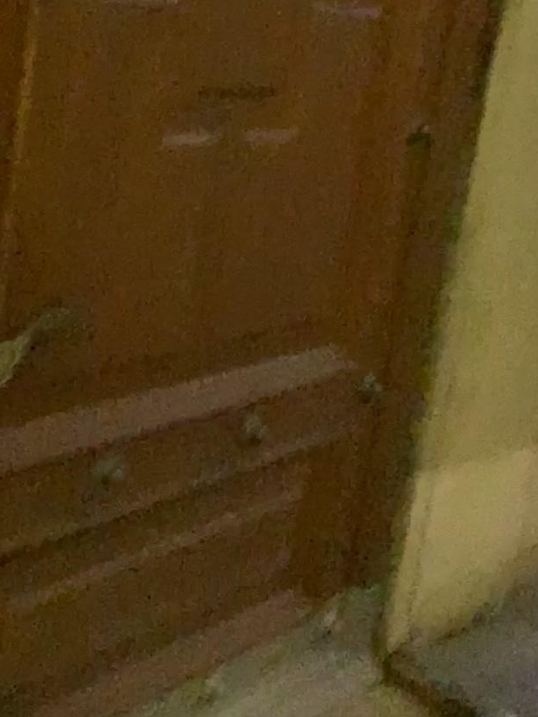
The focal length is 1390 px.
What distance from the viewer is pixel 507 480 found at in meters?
3.32

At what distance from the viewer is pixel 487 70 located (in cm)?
274

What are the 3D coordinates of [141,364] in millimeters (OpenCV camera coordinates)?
(-200, 8, 2190)

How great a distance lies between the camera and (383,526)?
2.98 m

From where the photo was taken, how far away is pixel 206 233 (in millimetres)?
2219

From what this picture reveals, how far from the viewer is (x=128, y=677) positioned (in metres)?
2.43

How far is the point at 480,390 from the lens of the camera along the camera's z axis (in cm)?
310

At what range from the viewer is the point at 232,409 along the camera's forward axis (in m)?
2.44

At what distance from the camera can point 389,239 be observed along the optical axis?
267cm

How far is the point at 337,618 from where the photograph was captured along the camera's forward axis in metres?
2.95
